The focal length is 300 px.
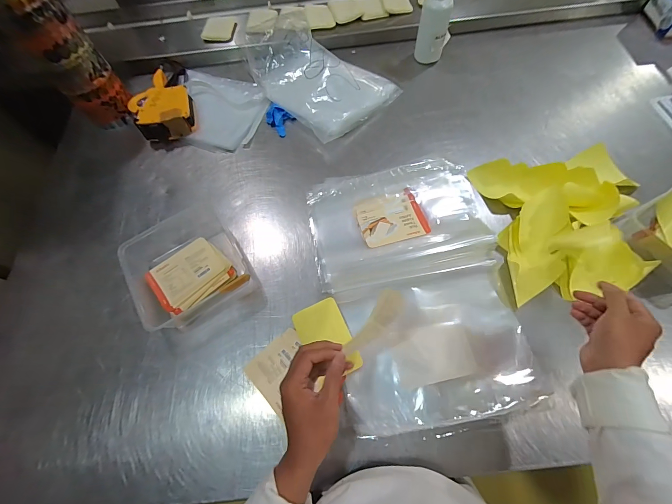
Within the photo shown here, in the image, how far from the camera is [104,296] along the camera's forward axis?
604 millimetres

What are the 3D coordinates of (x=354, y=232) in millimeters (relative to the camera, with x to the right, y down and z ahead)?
(37, -40, 596)

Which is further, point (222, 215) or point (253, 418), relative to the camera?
point (222, 215)

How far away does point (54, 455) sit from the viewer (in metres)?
0.51

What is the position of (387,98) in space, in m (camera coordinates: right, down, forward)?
(0.128, -0.385, 0.746)

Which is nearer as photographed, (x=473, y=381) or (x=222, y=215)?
(x=473, y=381)

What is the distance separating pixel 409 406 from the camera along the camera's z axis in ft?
1.55

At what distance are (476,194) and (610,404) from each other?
0.42m

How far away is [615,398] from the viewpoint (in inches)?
12.63

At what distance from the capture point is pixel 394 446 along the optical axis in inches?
17.56

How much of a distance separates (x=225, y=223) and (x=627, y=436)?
67.4 centimetres

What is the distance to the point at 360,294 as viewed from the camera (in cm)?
54.6

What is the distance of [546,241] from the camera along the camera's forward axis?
55.6 cm

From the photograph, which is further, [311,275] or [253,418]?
[311,275]

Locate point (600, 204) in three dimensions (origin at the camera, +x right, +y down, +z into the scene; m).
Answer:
(0.481, -0.086, 0.541)

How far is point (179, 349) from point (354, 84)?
70.7 cm

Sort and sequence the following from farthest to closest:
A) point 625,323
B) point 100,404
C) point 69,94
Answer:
point 69,94, point 100,404, point 625,323

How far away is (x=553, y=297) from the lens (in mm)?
540

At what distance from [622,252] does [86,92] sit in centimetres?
112.9

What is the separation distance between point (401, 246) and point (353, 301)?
5.67 inches

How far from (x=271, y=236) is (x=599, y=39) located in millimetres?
1019

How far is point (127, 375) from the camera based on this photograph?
1.700ft

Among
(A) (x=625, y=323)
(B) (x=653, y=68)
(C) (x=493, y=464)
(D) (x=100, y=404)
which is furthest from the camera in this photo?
(B) (x=653, y=68)
